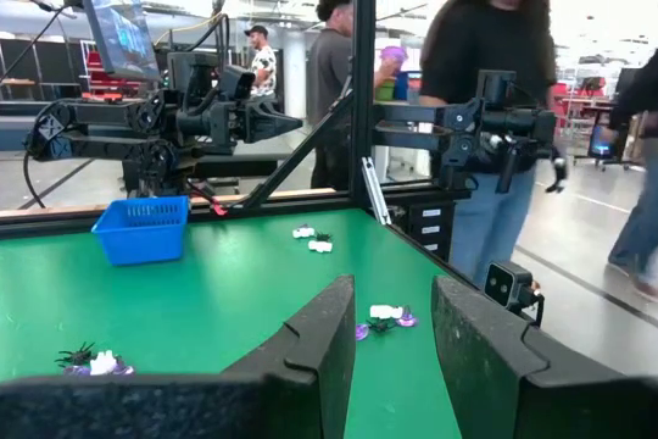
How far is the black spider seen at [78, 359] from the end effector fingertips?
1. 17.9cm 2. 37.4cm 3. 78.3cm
2
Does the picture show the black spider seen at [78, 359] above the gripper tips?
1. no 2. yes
1
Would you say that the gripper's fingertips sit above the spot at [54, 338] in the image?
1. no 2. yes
2
